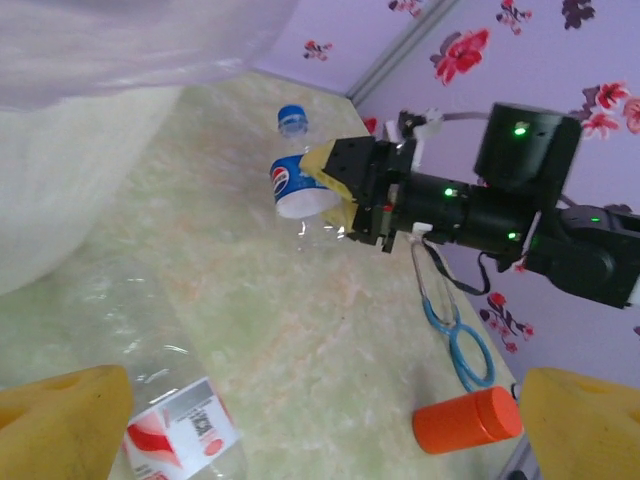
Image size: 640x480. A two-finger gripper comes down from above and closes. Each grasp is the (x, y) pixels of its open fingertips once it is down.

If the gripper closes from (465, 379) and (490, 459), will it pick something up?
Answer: Yes

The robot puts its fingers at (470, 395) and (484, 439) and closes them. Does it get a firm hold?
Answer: No

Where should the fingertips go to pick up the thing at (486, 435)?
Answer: [[470, 377], [494, 462]]

